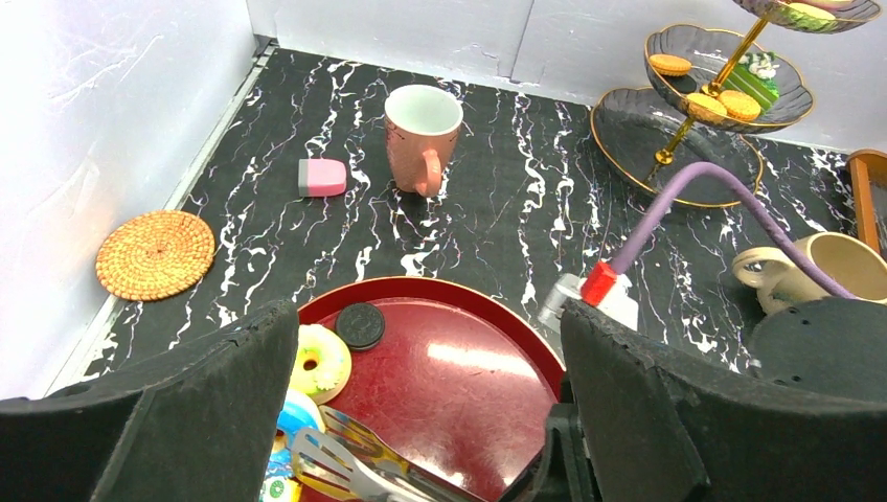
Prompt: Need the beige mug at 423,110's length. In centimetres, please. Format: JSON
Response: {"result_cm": 11.6}

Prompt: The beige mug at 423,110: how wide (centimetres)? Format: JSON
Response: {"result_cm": 7.3}

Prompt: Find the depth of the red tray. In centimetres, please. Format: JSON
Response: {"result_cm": 40.4}

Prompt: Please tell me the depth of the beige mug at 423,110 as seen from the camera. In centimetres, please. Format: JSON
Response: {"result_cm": 47.5}

